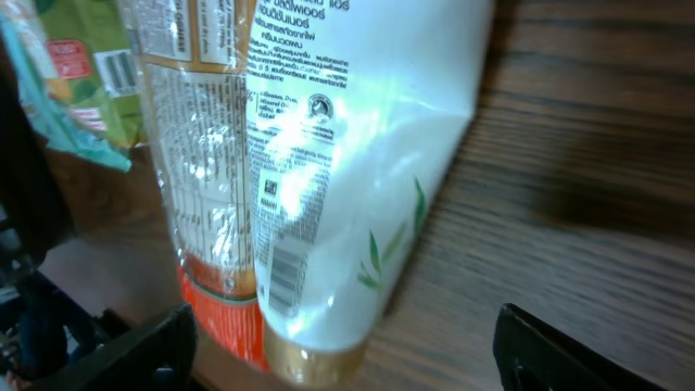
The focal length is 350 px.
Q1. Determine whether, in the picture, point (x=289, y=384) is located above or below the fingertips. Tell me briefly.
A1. Point (x=289, y=384) appears below the fingertips in the picture.

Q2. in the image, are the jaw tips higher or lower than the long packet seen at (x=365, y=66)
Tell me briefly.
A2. In the image, the jaw tips appear lower than the long packet seen at (x=365, y=66).

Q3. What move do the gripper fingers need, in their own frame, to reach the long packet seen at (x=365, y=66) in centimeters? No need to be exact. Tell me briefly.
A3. It's 1 centimeter to the right, 6 centimeters up and 2 centimeters forward.

